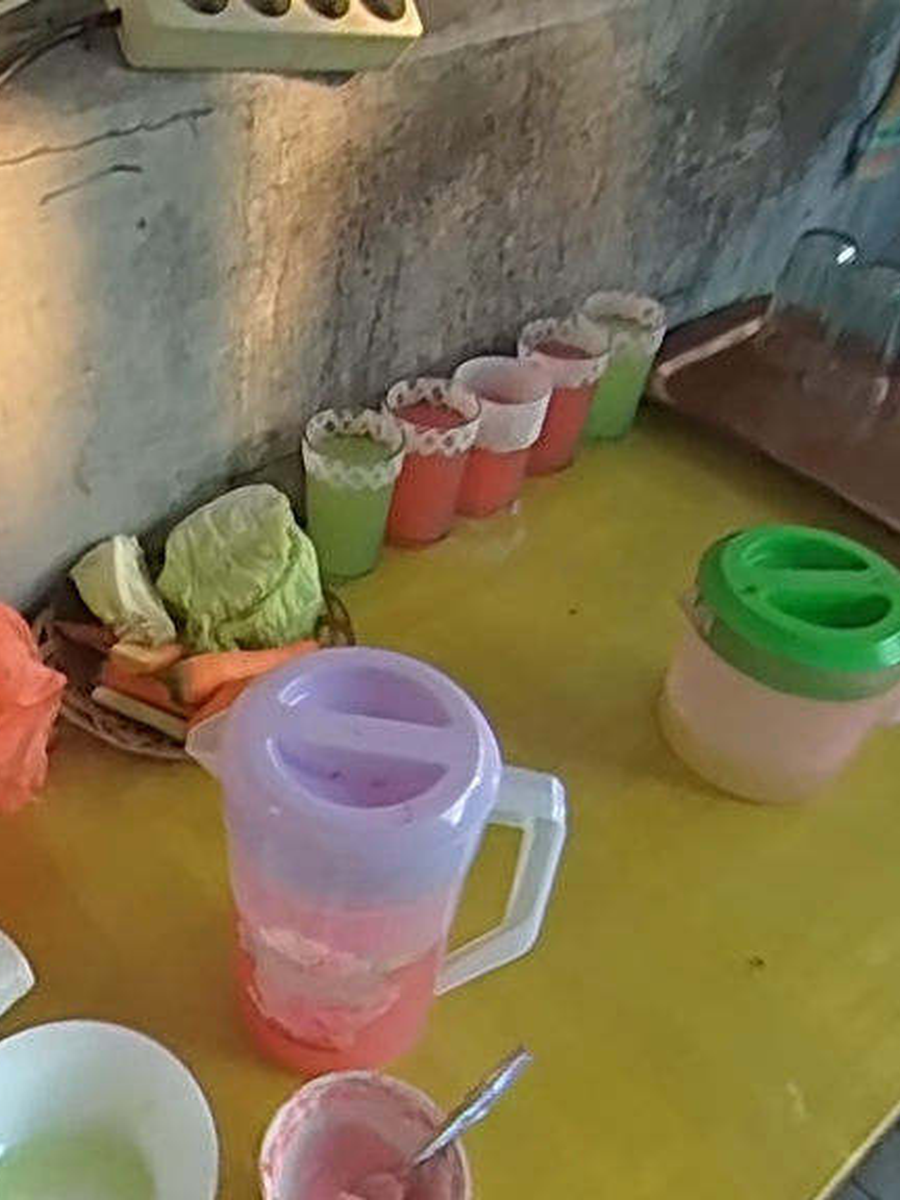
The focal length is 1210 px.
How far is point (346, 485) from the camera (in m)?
0.930
